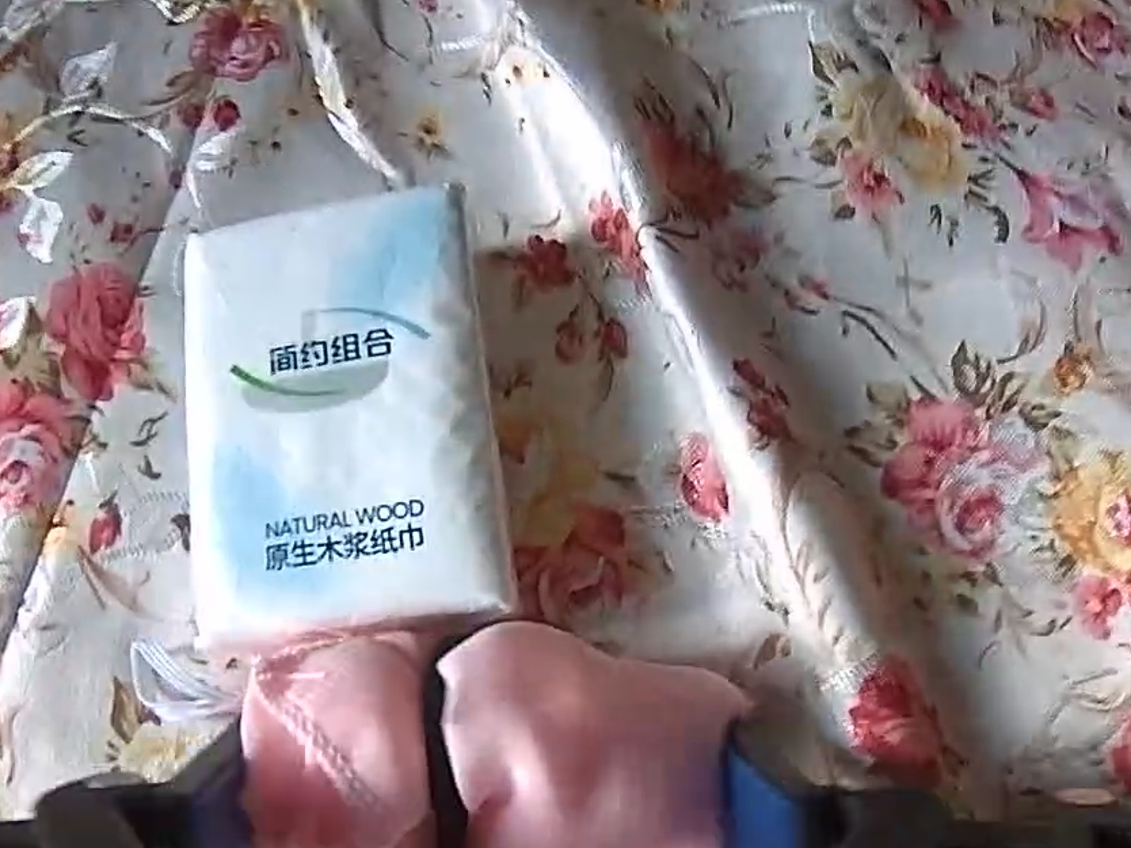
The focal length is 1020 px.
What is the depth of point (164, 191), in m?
0.199
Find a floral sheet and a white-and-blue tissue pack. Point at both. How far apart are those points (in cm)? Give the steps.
Floral sheet: pixel (991, 136), depth ~ 18.8 cm
White-and-blue tissue pack: pixel (343, 448), depth ~ 15.5 cm
Offset across the image ~ 14.6 cm
Depth offset = 18.8 - 15.5 = 3.3 cm
Straight-line distance = sqrt(offset across the image**2 + depth offset**2) = sqrt(14.6**2 + 3.3**2) = 15.0 cm
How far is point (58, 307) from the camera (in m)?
0.191
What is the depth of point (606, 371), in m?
0.180
